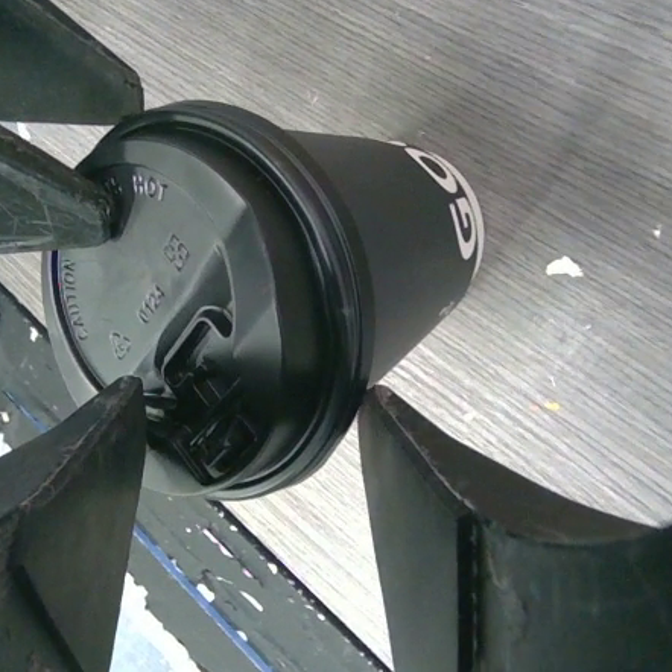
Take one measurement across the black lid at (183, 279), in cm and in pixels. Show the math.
True span: about 7.8 cm
Opposite edges: (156, 127), (222, 496)
Apparent span = sqrt((222 - 156)^2 + (496 - 127)^2) = 375 px
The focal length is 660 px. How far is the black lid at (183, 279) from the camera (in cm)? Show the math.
Depth = focal length * true span / apparent span = 660 * 7.8 / 375 = 13.7 cm
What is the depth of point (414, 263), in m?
0.161
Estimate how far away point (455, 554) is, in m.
0.073
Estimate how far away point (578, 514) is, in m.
0.074
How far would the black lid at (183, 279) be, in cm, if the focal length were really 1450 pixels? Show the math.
Depth = focal length * true span / apparent span = 1450 * 7.8 / 375 = 30.2 cm
